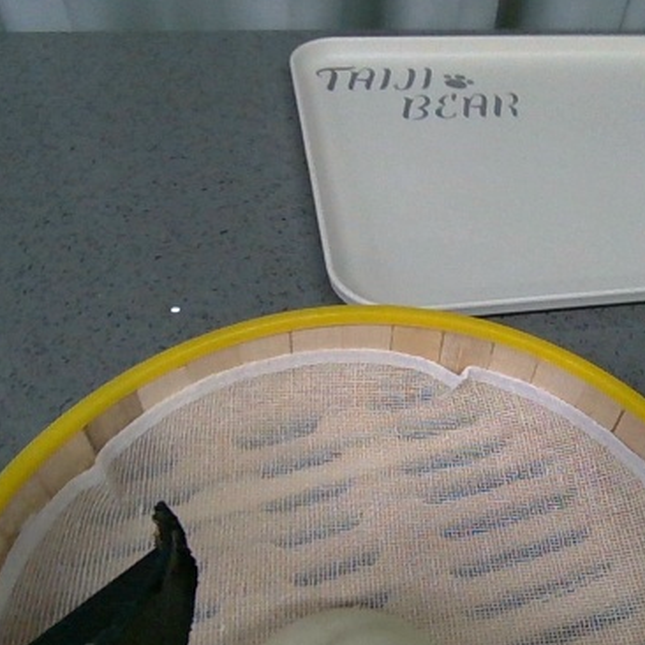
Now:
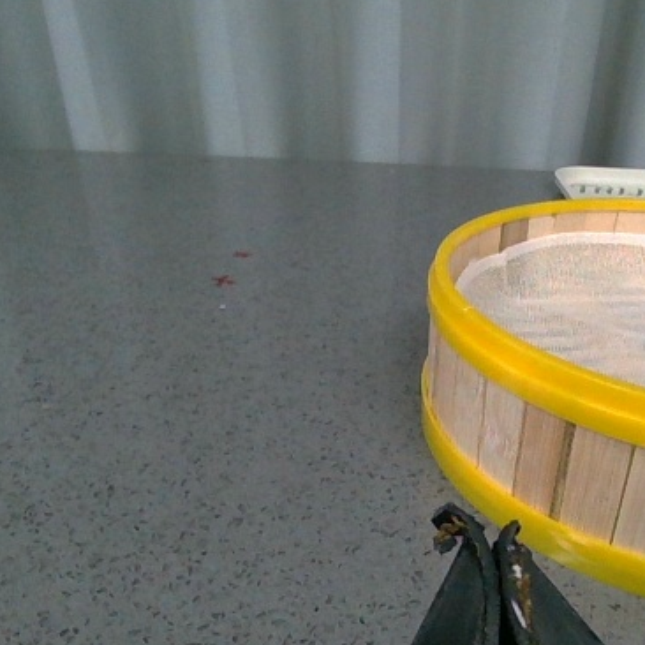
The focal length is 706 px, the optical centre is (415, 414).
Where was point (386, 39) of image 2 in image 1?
out of view
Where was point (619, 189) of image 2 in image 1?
[384, 72]
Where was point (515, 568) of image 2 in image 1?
on the gripper
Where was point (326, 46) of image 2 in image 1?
out of view
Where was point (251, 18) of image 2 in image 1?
out of view
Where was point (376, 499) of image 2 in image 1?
out of view
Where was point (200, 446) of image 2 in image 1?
out of view
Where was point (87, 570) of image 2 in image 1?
out of view
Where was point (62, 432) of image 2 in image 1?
out of view
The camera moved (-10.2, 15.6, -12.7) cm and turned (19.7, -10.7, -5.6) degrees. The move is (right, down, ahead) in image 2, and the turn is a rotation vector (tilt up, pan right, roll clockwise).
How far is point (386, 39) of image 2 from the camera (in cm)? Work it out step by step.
In image 1: out of view, so can't triangulate
Estimated depth ≈ 66.3 cm
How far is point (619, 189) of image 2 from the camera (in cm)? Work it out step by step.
In image 1: (384, 72)
Lens distortion: small
With the camera's turn undone = (384, 72) rotated by (-19.7, 10.7, 5.6) degrees = (534, 341)
Shift in y = 341 − 189 = 152 px
Pixels from centre = 341 − 414 = -73 px
Depth = (focal length × move down − pixels from centre × move ahead) ÷ shift = (706 × 15.6 − (-73) × (-12.7)) ÷ 152 = (11013.6 − 927.1) ÷ 152 = 10086.5 ÷ 152 = 66.4 cm
